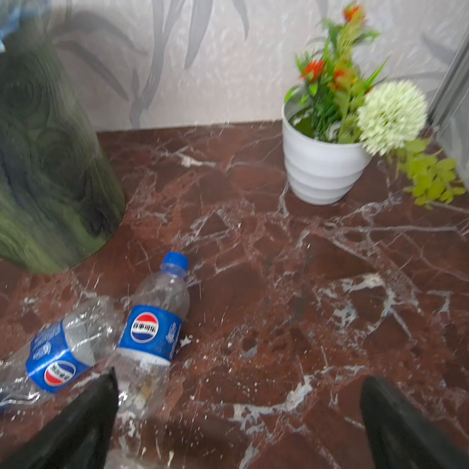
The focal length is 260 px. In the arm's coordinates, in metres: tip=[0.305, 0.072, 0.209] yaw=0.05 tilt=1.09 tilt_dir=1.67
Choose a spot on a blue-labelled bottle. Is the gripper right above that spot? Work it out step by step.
Blue-labelled bottle: at (154, 324)
Where the gripper would land: (253, 420)
Gap right in the image ≈ -0.092 m
Gap up in the image ≈ 0.073 m
Image right, in the arm's axes = (cos(yaw), sin(yaw)) = (cos(0.05), sin(0.05)) = (0.999, 0.050)
Image up, in the arm's axes = (-sin(yaw), cos(yaw)) = (-0.050, 0.999)
Move = gap right * image right + gap up * image up = -0.092 * (0.999, 0.050) + 0.073 * (-0.050, 0.999) = (-0.096, 0.068) m
Goal = tip + move = (0.305, 0.072) + (-0.096, 0.068) = (0.209, 0.140) m
Length of the move = sqrt((-0.096)^2 + 0.068^2) = 0.118 m
Lined up (within 0.02 m)? 0.118 >= 0.02, so no
